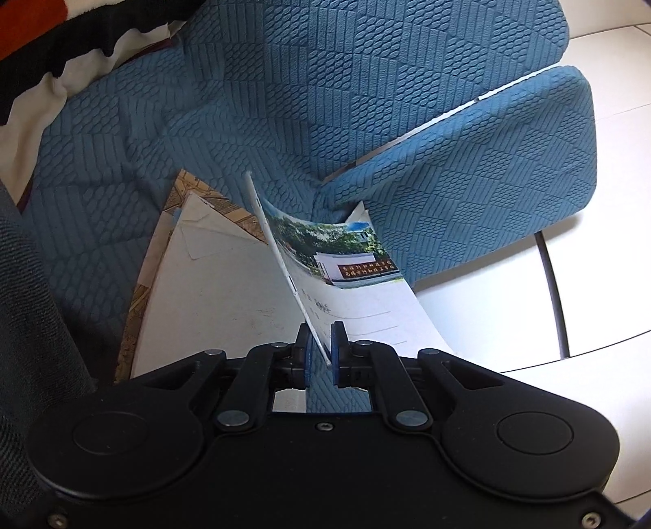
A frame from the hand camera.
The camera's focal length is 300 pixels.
What distance separates point <352, 125> from the camera, in millimetres? Tell me briefly. Answer: Looking through the camera, point <352, 125> is about 440 millimeters away.
distance from point <387, 10> to point <482, 134>, in millimetres? Use a full sentence. Answer: In the real scene, point <387, 10> and point <482, 134> are separated by 233 millimeters, point to point.
Give me the range from the camera to point <137, 95>. Use millimetres. Tell me briefly. Answer: The distance from the camera to point <137, 95> is 266 millimeters.
Along the viewing direction, how far away is point <482, 134>, in millimetres? Tell me briefly. Answer: Point <482, 134> sits 396 millimeters from the camera.
Estimate the distance between the camera and point <79, 202>. Use millimetres. Tell me briefly. Answer: The distance between the lens and point <79, 202> is 199 millimeters.
which one is more distant point <387, 10> or point <494, 442>
Use a full sentence. Answer: Comparing point <494, 442> and point <387, 10>, the more distant object is point <387, 10>.
Quick one: depth of point <105, 53>, in millimetres? Tell me briefly. Answer: Point <105, 53> is at a depth of 200 millimeters.
Estimate the true distance between point <494, 442> and point <79, 202>. Use millimetres. Use a full sentence. Answer: Point <79, 202> lies at a distance from point <494, 442> of about 304 millimeters.
